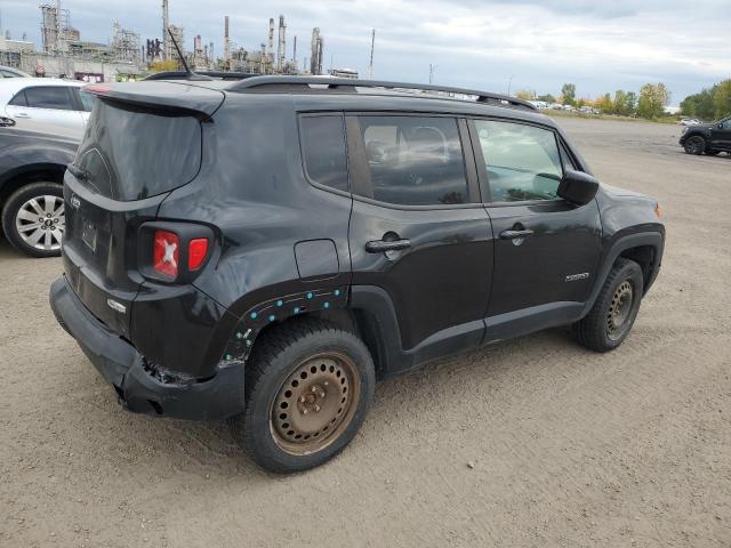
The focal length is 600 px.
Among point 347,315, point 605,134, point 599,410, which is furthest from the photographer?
point 605,134

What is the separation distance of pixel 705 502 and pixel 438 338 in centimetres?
151

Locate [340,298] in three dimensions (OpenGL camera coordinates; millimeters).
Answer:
(-113, -113, -2758)

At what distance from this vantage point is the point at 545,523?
2.71 metres

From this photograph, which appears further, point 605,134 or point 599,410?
point 605,134

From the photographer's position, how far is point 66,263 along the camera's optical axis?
313 centimetres

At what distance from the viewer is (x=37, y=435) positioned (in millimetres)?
3078

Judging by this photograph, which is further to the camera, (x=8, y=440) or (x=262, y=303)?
(x=8, y=440)

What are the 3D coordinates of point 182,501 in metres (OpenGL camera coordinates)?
(-0.83, -1.03, -2.70)

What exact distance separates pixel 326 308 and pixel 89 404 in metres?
1.63

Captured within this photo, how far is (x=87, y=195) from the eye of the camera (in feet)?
9.35

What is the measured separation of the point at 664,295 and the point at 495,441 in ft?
11.9

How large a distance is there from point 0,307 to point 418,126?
3.62 m

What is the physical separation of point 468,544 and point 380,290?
1.18 m

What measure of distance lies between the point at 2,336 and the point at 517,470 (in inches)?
139

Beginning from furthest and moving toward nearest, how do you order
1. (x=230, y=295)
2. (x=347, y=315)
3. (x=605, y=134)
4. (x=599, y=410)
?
(x=605, y=134) → (x=599, y=410) → (x=347, y=315) → (x=230, y=295)

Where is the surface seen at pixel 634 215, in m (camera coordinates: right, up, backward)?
(1.95, 0.43, -4.34)

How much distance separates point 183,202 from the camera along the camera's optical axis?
2406 mm

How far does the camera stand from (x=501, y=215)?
341 centimetres

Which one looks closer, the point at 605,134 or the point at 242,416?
the point at 242,416

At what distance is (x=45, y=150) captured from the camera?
18.8ft

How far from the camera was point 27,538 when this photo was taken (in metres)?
2.42

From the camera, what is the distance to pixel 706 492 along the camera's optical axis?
2.99 m
